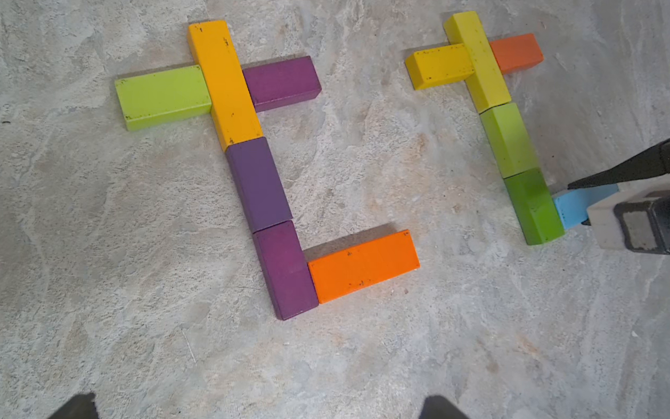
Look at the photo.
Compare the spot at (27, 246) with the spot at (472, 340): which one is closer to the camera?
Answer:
spot at (27, 246)
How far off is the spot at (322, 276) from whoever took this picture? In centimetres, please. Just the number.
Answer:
25.3
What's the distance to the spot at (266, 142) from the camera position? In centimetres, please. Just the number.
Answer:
25.2
